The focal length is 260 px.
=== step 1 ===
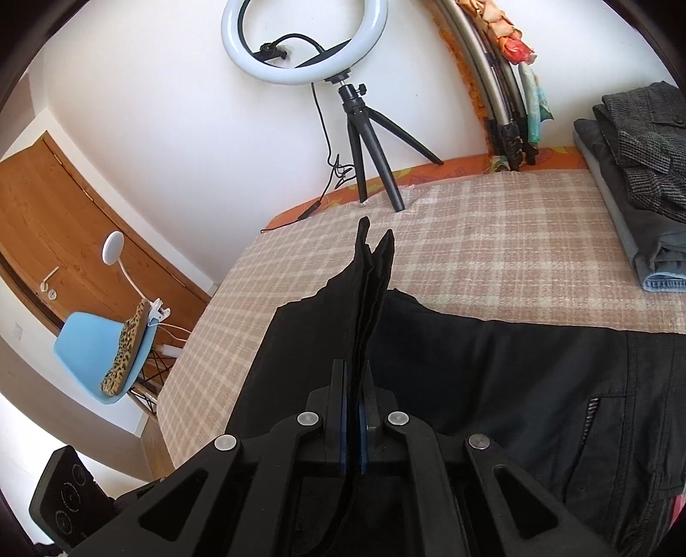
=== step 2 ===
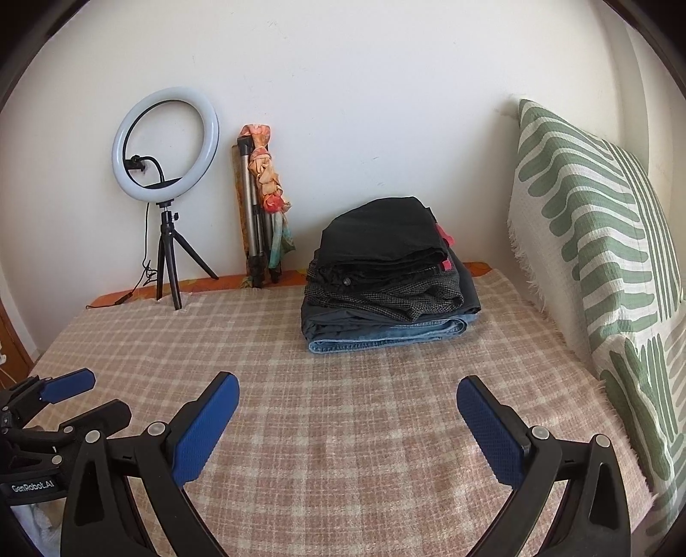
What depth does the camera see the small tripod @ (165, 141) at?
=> approx. 402 mm
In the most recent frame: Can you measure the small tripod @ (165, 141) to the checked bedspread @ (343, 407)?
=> approx. 623 mm
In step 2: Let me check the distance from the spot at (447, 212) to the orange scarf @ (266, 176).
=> approx. 382 mm
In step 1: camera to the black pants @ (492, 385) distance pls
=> approx. 157 mm
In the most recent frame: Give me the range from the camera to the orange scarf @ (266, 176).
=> approx. 418 mm
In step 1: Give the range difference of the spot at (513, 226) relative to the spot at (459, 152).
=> approx. -135 mm
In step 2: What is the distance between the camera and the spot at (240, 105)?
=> approx. 390 mm
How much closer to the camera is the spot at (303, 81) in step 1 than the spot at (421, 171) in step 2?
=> 203 mm
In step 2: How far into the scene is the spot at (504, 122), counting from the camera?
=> approx. 413 mm
